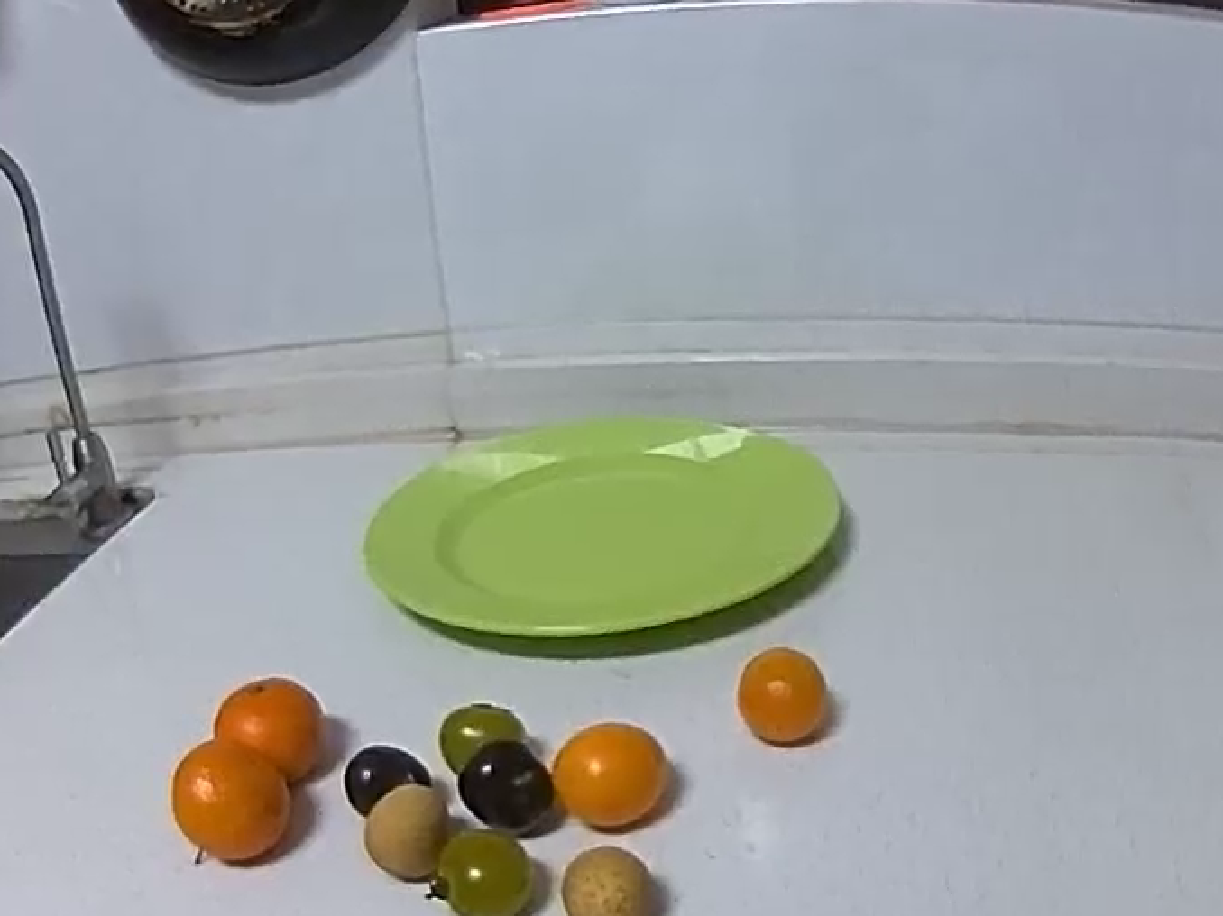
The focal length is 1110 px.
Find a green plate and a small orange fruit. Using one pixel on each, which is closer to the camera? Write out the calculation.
Green plate: at (578, 531), depth ≈ 52.9 cm
Small orange fruit: at (226, 799), depth ≈ 32.6 cm
Depths: 32.6 < 52.9
Closer: small orange fruit
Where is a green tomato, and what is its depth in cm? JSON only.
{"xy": [487, 871], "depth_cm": 30.7}
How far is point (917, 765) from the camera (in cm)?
37.1
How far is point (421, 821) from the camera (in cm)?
32.7
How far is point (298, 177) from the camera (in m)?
0.603
